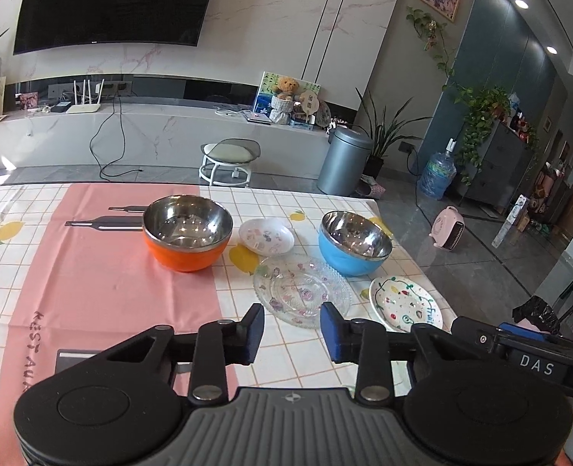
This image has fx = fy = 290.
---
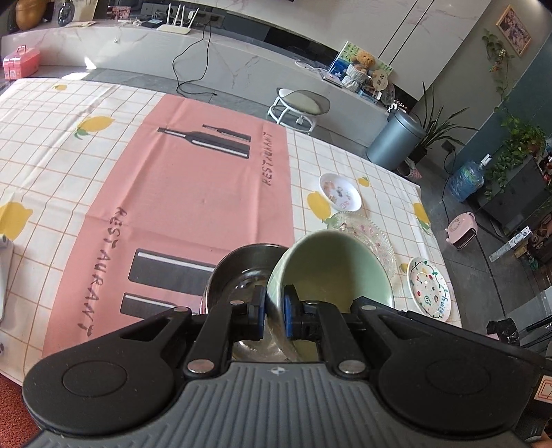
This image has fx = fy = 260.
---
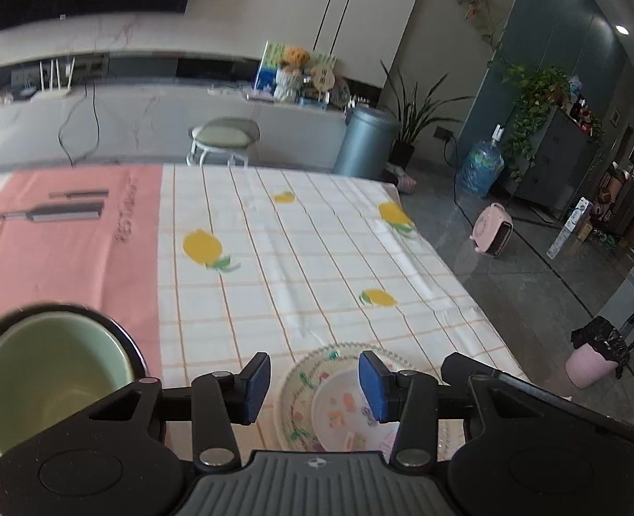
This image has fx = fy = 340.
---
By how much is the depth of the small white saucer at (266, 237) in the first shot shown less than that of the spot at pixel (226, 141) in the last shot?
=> 75.1 cm
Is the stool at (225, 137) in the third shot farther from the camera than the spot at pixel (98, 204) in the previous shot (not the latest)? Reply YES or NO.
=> YES
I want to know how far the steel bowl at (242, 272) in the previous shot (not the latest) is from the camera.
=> 21.7 cm
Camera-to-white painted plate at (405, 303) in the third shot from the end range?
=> 43.4 cm
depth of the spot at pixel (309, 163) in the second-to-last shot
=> 51.2 cm
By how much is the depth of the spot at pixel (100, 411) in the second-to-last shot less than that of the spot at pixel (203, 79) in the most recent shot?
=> 143.7 cm
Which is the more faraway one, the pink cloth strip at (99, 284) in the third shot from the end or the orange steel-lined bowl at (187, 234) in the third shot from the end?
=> The orange steel-lined bowl
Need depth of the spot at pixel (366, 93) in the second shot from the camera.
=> 146.1 cm
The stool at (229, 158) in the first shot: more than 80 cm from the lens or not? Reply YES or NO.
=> YES
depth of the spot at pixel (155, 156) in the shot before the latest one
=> 35.9 cm
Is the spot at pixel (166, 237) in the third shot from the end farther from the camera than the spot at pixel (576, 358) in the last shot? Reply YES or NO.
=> NO
